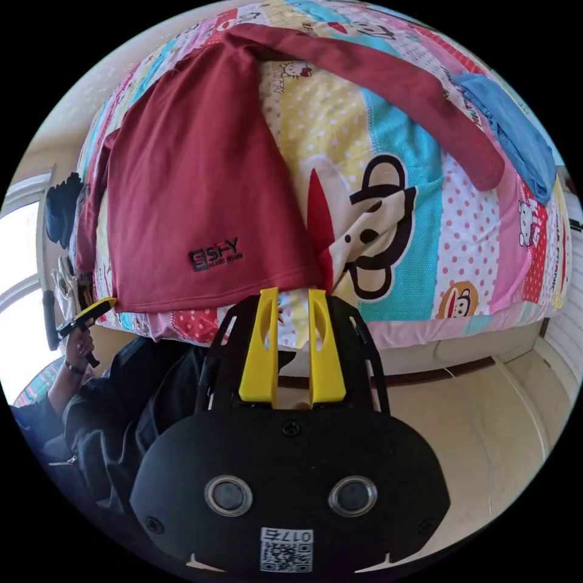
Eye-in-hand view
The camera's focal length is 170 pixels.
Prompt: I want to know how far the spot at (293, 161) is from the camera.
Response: Looks like 6.2 inches.

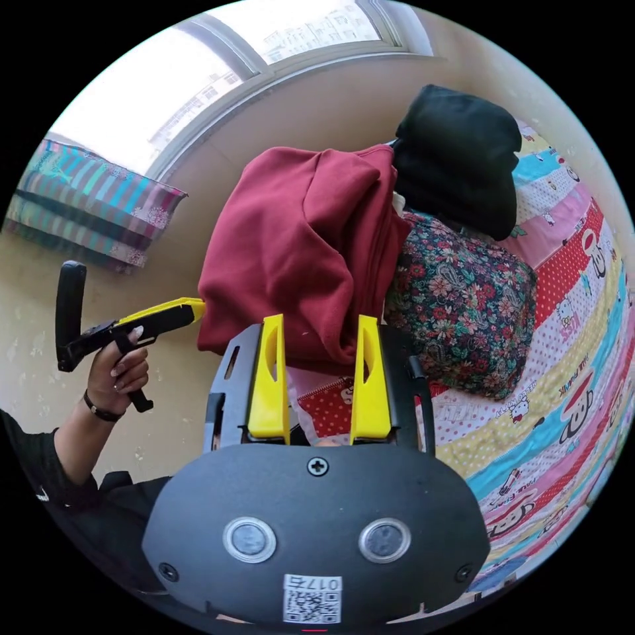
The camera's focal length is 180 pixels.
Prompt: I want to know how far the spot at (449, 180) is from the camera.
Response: Looks like 10.1 inches.

